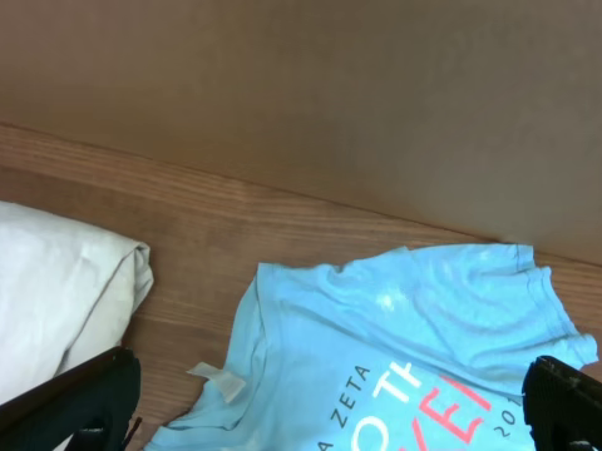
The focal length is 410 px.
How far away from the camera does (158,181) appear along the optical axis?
0.46 m

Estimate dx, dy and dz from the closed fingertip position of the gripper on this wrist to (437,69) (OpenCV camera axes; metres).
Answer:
(0.072, -0.125, 0.135)

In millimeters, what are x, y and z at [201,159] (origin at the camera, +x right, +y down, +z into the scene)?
(-103, -69, 435)

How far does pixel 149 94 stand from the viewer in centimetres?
34.0

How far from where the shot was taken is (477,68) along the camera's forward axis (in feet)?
0.72

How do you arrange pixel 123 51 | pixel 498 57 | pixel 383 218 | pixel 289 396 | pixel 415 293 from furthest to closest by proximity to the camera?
pixel 383 218 → pixel 415 293 → pixel 289 396 → pixel 123 51 → pixel 498 57

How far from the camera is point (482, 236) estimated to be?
44.3cm

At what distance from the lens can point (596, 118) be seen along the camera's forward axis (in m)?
0.23

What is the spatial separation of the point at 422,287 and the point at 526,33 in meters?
0.28

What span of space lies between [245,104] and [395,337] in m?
0.26

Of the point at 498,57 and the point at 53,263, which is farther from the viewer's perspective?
the point at 53,263

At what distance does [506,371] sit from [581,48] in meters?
0.32

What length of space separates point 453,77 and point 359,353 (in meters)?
0.27

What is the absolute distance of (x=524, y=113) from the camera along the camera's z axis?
24.4 cm

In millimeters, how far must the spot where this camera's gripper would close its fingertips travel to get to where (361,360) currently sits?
320

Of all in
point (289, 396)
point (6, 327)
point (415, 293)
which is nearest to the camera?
point (6, 327)

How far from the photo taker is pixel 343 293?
16.19 inches

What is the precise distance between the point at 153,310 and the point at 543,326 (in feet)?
1.32

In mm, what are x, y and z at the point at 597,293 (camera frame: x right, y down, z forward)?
(335, 77, 430)

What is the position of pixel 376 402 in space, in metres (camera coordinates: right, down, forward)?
(0.072, 0.169, 0.381)

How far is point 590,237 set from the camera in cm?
38.0

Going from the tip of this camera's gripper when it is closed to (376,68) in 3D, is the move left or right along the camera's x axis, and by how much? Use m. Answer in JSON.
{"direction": "right", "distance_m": 0.039}

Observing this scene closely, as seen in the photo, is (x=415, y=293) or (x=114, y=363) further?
(x=415, y=293)

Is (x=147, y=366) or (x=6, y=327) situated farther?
(x=147, y=366)

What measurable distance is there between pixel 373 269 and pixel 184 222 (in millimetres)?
205

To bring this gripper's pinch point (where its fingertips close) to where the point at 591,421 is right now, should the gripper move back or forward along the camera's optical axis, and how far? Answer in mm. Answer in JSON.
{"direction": "back", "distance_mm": 27}

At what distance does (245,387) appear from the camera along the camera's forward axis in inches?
14.91
